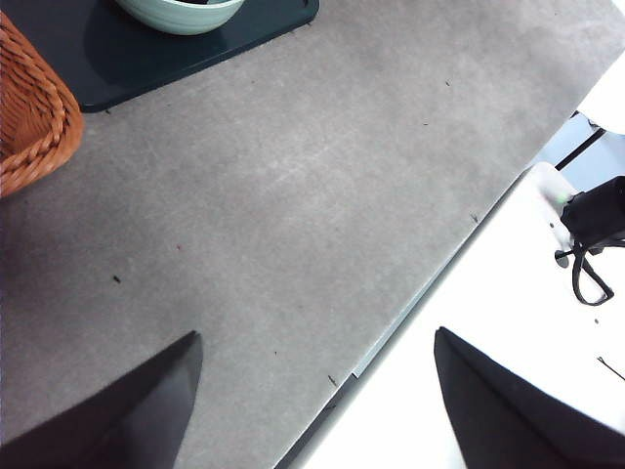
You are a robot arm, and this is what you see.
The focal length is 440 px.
### Am I to the right of the bowl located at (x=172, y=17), meaning I should slide left?
yes

### How deep is the bowl relative to the fingertips, in the gripper's pointing direction?
About 24.5cm along the axis.

